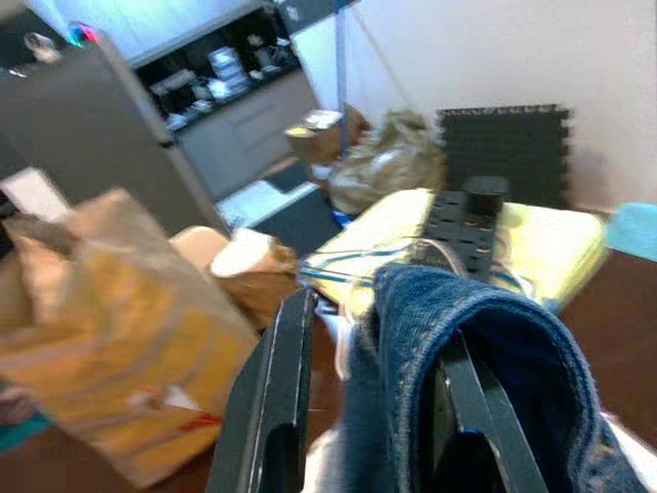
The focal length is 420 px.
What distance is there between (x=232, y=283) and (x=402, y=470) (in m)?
0.478

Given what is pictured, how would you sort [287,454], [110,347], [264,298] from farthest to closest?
[264,298] > [110,347] > [287,454]

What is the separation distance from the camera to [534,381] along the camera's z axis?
7.7 centimetres

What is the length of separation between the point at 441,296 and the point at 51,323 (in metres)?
0.353

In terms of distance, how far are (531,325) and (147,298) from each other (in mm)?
340

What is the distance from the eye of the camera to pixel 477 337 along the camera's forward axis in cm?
8.1

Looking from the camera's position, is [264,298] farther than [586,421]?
Yes

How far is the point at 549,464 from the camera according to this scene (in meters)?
0.074

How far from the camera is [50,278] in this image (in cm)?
36.5

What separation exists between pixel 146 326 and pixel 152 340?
0.014 metres

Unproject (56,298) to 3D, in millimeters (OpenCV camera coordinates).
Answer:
(-230, 44, 348)

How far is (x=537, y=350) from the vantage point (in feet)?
0.246

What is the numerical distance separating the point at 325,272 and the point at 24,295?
14.22 inches

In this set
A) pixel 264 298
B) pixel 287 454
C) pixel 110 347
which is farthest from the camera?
pixel 264 298

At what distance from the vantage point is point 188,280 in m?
0.414

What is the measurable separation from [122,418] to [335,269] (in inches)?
13.26

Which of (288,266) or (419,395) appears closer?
(419,395)

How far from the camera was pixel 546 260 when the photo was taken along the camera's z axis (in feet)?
1.445

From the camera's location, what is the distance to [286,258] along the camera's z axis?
0.554 metres

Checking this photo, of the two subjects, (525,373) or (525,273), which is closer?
(525,373)

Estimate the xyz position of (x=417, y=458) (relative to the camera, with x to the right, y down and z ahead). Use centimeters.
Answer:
(1.5, 3.7, 7.1)

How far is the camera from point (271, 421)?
0.221 feet

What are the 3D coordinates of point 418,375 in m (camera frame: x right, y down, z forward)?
(0.015, 0.022, 0.072)
